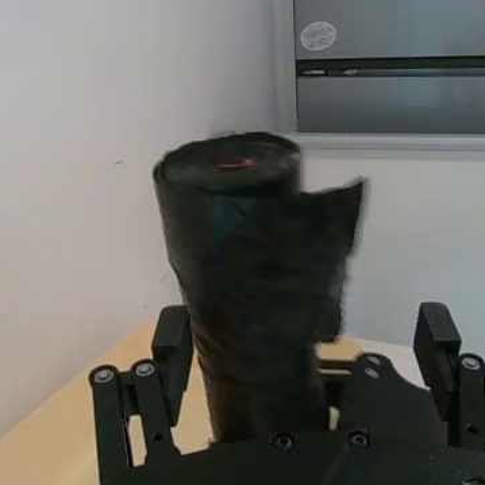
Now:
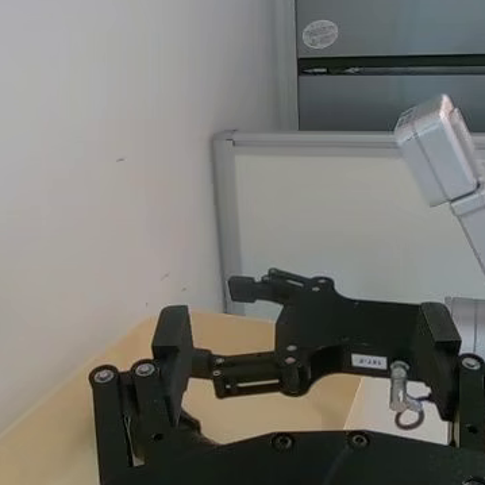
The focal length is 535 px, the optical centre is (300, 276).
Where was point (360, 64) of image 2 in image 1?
[358, 65]
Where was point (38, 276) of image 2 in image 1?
[36, 279]
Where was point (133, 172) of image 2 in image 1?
[131, 174]
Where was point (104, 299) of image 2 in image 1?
[103, 301]
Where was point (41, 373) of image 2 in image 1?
[39, 376]
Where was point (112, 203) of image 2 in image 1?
[111, 205]
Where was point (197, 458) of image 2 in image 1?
on the gripper
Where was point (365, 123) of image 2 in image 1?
[363, 125]
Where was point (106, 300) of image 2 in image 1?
[104, 303]
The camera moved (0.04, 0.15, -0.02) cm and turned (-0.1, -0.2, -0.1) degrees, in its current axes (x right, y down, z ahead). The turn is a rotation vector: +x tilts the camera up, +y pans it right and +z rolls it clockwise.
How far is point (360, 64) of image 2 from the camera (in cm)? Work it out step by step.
In image 1: (358, 65)
Lens distortion: small
Without the rotation = (358, 65) rotated by (0.1, 0.2, 0.1) degrees = (360, 64)
Disparity in x = 360 - 360 = 0 px, too small to triangulate
Estimated depth ≈ 102.0 cm
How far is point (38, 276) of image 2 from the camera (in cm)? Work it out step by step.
In image 1: (36, 279)
Lens distortion: small
Without the rotation = (36, 279) rotated by (0.1, 0.2, 0.1) degrees = (38, 278)
Disparity in y = 278 - 276 = 2 px, too small to triangulate
Estimated depth ≈ 50.1 cm
